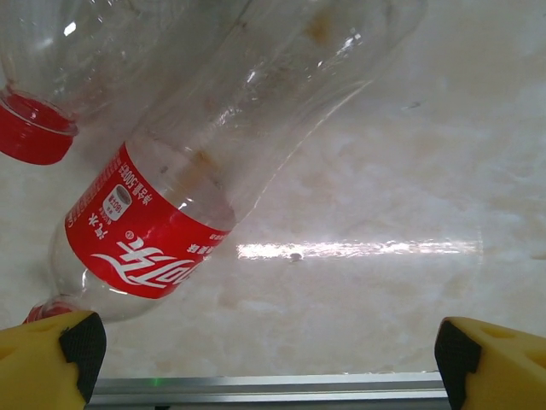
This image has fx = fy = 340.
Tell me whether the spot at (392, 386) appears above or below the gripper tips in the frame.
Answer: Below.
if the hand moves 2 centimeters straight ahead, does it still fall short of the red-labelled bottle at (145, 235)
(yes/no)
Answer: Yes.
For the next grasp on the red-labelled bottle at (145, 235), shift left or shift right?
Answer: left
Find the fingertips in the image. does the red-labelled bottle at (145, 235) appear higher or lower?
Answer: Higher.
